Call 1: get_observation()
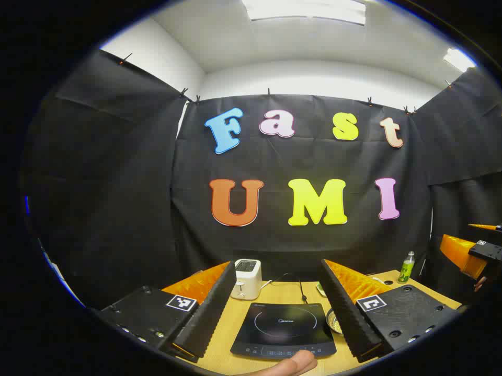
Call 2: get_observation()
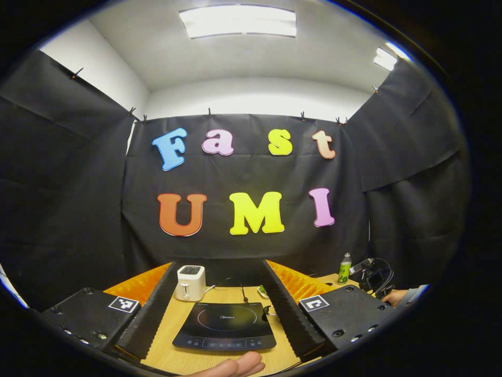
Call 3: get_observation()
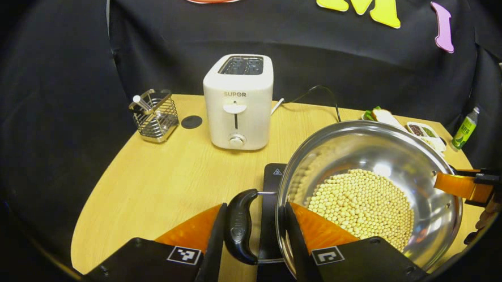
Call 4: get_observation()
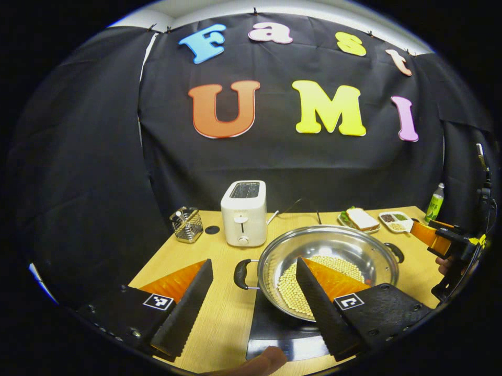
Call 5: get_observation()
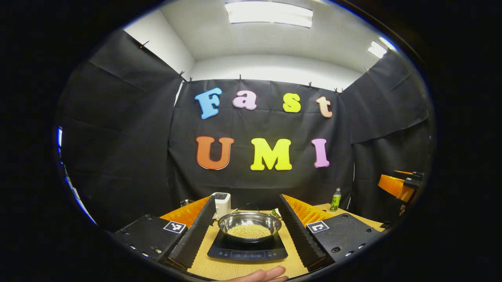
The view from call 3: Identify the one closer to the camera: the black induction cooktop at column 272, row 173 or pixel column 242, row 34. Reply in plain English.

The black induction cooktop at column 272, row 173 is closest.

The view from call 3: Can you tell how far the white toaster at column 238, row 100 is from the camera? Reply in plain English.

That's 11 in.

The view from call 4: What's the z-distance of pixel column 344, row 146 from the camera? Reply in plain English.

Maybe 25 in.

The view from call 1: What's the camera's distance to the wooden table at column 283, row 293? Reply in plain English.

Looks like 25 in.

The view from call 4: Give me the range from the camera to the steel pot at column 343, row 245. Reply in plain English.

That's 12 in.

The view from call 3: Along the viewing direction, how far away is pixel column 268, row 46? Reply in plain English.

Looks like 19 in.

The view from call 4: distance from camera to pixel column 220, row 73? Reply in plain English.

23 in, roughly.

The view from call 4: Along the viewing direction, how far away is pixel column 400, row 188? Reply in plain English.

25 in.

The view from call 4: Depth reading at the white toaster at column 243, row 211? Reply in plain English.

I'd say 16 in.

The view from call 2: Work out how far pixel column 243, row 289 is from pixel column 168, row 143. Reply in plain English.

Best guess: 47 in.

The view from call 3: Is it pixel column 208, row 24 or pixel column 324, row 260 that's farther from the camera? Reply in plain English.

pixel column 208, row 24

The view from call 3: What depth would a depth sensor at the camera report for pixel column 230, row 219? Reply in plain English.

It's roughly 5 in from the lens.

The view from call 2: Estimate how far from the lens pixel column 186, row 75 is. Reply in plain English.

I'd estimate 76 in.

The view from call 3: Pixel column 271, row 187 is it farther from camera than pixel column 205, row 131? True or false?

False

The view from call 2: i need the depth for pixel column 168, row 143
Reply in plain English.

Approximately 43 in.

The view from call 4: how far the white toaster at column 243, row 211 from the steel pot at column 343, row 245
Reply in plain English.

About 10 in, straight-line.

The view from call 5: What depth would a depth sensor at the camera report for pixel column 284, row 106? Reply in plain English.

45 in from the camera.

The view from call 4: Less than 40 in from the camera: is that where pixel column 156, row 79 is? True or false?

True

